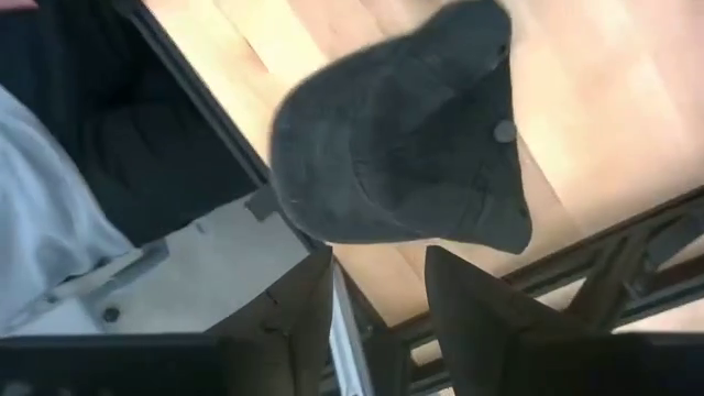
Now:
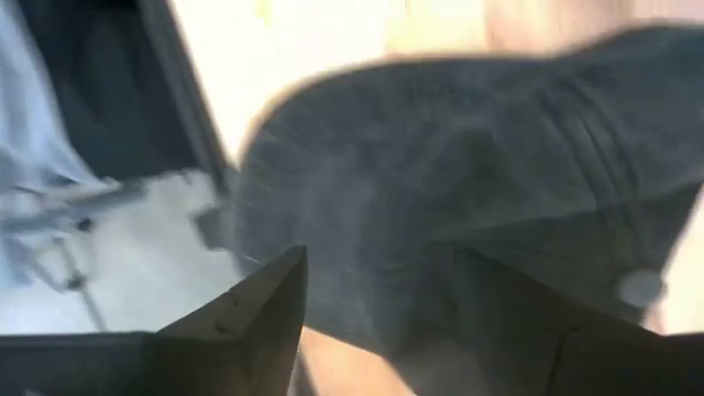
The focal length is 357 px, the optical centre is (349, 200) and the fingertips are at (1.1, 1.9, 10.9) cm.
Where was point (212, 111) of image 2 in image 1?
[243, 132]
